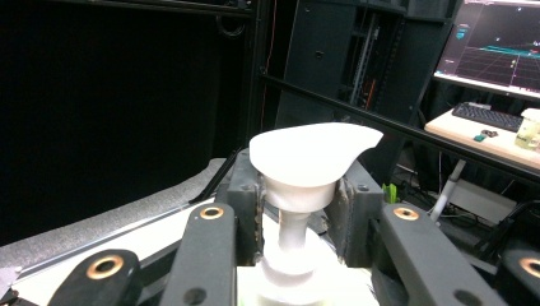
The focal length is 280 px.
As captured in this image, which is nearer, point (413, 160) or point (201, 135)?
point (201, 135)

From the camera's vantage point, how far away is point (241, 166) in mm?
94

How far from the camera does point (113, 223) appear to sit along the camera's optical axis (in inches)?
50.57

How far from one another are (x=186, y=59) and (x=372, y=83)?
124.0 cm

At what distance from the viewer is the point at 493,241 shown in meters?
1.008

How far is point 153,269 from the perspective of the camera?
0.066 metres

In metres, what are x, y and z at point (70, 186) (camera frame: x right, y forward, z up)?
(-0.823, 1.137, -0.141)

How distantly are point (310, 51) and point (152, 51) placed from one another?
79.4 centimetres

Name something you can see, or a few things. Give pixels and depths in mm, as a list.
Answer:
- lit monitor (503, 41): 1143 mm

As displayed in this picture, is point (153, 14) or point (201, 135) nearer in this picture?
point (153, 14)

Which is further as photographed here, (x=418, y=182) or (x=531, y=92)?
(x=418, y=182)

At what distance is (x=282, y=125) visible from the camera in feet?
5.772

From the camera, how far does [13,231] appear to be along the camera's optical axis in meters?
1.053

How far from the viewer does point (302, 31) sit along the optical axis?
147.6cm

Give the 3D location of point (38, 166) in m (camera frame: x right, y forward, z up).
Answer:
(-0.861, 1.025, -0.051)

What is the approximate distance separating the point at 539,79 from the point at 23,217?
2102 mm

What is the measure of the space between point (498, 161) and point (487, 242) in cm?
108.2

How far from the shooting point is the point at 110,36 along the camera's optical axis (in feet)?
3.356
